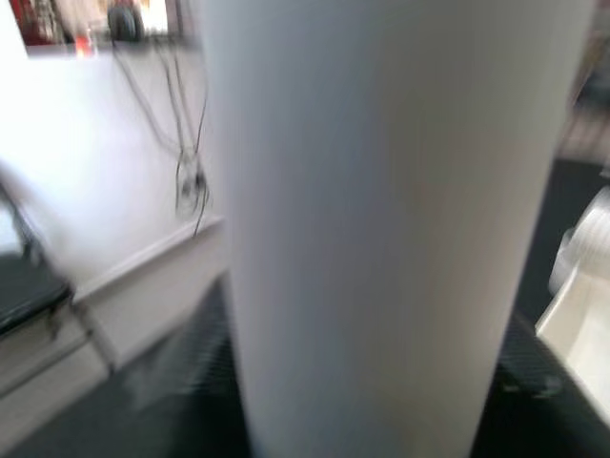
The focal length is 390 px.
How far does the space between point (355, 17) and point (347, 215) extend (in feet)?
0.08

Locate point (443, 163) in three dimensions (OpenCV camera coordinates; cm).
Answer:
(1.8, -0.8, 5.1)

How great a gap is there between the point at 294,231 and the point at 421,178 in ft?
0.06

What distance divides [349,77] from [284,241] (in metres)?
0.02

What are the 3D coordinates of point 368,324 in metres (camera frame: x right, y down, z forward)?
(0.010, 0.015, 0.060)

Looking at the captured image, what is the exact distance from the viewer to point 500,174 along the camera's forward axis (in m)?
0.05

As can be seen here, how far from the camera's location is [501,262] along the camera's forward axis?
58mm

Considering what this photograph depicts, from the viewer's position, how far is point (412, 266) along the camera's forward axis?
5.6 cm

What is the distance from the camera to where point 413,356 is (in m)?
0.06

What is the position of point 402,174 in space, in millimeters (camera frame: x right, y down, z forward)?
(13, -7, 51)

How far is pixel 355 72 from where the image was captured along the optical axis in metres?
0.05

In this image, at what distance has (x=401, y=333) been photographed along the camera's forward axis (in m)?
0.06

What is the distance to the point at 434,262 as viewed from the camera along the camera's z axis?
56 millimetres

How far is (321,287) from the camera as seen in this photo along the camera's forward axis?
0.06 meters

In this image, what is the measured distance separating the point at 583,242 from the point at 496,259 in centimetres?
30.7

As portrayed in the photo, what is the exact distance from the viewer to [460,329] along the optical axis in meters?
0.06

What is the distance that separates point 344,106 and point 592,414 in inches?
2.41
